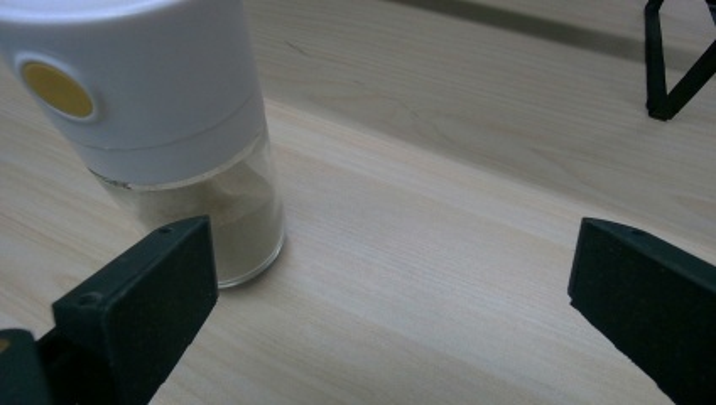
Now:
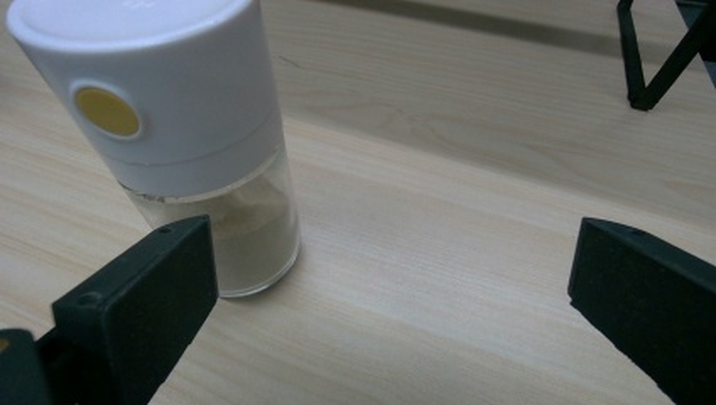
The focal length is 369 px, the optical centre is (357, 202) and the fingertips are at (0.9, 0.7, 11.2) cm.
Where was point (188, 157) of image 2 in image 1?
[153, 144]
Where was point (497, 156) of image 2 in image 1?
[501, 158]
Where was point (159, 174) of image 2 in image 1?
[124, 160]
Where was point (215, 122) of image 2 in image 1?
[179, 108]
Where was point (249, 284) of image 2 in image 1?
[225, 277]
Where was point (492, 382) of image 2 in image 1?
[470, 397]
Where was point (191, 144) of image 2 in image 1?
[155, 130]
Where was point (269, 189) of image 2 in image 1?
[251, 179]
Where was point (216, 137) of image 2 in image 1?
[183, 124]
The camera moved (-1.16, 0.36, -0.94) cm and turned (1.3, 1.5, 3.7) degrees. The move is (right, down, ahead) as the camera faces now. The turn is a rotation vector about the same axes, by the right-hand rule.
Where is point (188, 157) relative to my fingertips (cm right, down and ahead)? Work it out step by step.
Same point in image 1: (153, 144)
Lens distortion: small
Corrected for the turn = (153, 144) rotated by (-1.3, -1.5, -3.7) degrees = (138, 165)
Disparity in x = 138 - 188 = -50 px
Pixels from centre = 138 - 357 = -219 px
Depth = (focal length * move right - pixels from centre * move ahead) / disparity = (369 * (-1.16) - (-219) * (-0.94)) / (-50) = (-428.04 - 205.86) / (-50) = -633.9 / (-50) = 12.7 cm
Right of the camera = (x - centre x) * depth / focal length = (188 - 357) * 12.7 / 369 = -5.8 cm
Down from the camera = (y - centre y) * depth / focal length = (157 - 202) * 12.7 / 369 = -1.5 cm
Offset = (right, down, depth) - fingertips = (-5.8, -1.5, 12.7) - (0.9, 0.7, 11.2) = (-6.7, -2.2, 1.5) cm
Would the fingertips close on that exact spot? no
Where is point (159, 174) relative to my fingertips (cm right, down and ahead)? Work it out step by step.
Same point in image 1: (124, 160)
Lens distortion: small
Corrected for the turn = (124, 160) rotated by (-1.3, -1.5, -3.7) degrees = (109, 183)
Disparity in x = 109 - 159 = -50 px
Pixels from centre = 109 - 357 = -248 px
Depth = (focal length * move right - pixels from centre * move ahead) / disparity = (369 * (-1.16) - (-248) * (-0.94)) / (-50) = (-428.04 - 233.12) / (-50) = -661.16 / (-50) = 13.2 cm
Right of the camera = (x - centre x) * depth / focal length = (159 - 357) * 13.2 / 369 = -7.1 cm
Down from the camera = (y - centre y) * depth / focal length = (174 - 202) * 13.2 / 369 = -1.0 cm
Offset = (right, down, depth) - fingertips = (-7.1, -1.0, 13.2) - (0.9, 0.7, 11.2) = (-8.0, -1.7, 2.0) cm
Would the fingertips close on that exact spot? no
